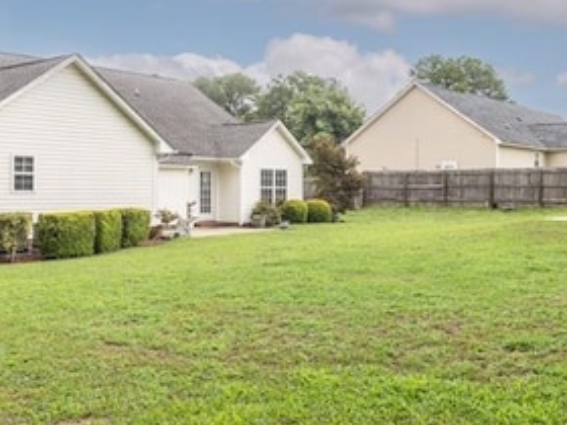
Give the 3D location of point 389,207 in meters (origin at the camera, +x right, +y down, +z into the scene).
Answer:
(4.53, -0.22, 28.40)

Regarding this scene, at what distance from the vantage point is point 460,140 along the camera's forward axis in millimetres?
29923

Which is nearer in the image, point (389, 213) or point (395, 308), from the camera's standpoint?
point (395, 308)

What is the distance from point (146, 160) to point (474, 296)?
13.2 metres

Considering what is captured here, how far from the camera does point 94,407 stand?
4713 mm

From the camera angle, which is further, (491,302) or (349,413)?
(491,302)

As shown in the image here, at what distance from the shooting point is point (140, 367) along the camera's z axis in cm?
561

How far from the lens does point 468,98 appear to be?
3257 centimetres

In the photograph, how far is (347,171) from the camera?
982 inches

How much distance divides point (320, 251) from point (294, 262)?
143 centimetres

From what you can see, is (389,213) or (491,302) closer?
(491,302)

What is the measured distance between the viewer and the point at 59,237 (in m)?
14.9

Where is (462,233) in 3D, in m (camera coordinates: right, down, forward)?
(4.11, 0.49, 15.22)

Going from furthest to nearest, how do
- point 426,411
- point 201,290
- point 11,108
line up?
point 11,108
point 201,290
point 426,411

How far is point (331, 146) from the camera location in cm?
2479

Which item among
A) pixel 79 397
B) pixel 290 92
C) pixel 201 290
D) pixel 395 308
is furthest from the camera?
pixel 290 92

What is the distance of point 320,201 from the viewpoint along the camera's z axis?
2335 centimetres

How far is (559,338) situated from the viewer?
18.4ft

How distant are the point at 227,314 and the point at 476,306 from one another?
2.64 metres

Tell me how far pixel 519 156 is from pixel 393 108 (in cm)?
639

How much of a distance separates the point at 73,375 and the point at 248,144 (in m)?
17.5

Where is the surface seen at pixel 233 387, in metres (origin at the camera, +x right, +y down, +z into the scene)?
(-0.32, 1.22, 4.91)

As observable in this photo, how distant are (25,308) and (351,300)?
3.74 meters
